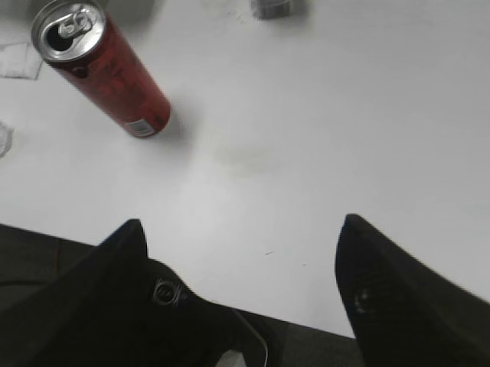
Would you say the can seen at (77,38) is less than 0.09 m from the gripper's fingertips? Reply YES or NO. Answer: NO.
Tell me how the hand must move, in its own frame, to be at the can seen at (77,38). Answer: Left 0.107 m, up 0.048 m and forward 0.170 m.
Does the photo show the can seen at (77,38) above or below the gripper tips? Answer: Above.
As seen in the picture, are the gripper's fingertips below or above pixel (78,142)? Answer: Below.
